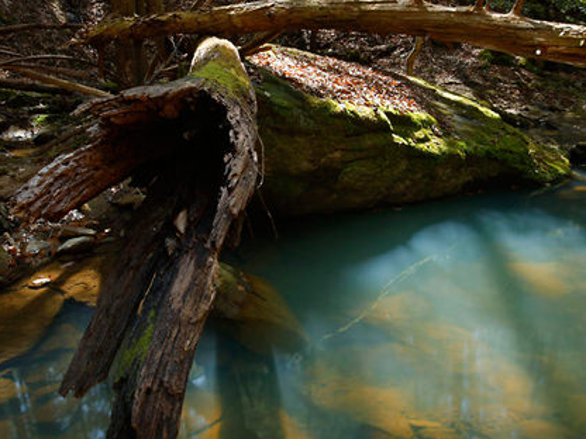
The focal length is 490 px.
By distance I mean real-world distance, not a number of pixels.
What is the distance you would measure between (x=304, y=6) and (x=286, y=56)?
1.10 meters

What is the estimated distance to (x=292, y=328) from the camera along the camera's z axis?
13.6ft

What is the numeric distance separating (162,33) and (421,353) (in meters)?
5.49

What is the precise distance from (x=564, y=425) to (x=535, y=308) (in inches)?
58.8

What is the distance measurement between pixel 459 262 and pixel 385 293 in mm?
1155

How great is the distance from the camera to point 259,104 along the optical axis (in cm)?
550

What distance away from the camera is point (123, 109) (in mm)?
2502

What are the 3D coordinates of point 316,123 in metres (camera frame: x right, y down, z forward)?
(0.27, -1.16, 5.68)

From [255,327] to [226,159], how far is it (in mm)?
1945

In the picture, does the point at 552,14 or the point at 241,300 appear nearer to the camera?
the point at 241,300

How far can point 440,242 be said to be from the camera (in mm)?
5766

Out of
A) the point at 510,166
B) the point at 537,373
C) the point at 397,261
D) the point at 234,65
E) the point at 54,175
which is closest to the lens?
the point at 54,175

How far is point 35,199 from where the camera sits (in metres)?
2.18

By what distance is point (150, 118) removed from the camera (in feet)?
9.00

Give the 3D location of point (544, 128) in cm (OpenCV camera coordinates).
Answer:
(552, -203, 1060)

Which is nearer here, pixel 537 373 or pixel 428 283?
pixel 537 373

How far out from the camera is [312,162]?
5.65 meters

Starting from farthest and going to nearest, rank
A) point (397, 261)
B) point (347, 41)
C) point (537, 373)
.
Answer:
1. point (347, 41)
2. point (397, 261)
3. point (537, 373)

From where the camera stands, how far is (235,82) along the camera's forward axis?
3.66 metres

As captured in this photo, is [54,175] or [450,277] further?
[450,277]

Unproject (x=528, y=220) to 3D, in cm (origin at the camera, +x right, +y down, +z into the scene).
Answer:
(309, -1, 641)

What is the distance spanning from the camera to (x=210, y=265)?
7.23ft

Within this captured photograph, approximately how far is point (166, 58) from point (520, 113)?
8212 mm
